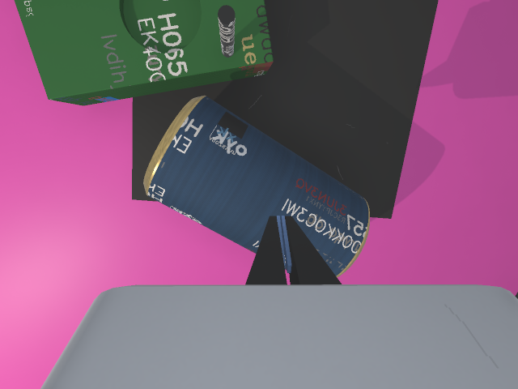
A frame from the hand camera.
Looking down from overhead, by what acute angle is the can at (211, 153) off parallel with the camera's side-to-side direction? 32°
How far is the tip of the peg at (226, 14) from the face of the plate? 1.8 in
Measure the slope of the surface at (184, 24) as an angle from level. 0°
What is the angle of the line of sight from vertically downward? 14°
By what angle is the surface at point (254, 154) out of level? 37°
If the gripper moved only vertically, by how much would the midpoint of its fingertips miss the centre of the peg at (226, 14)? 3.2 in
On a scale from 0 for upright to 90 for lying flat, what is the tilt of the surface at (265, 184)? 73°
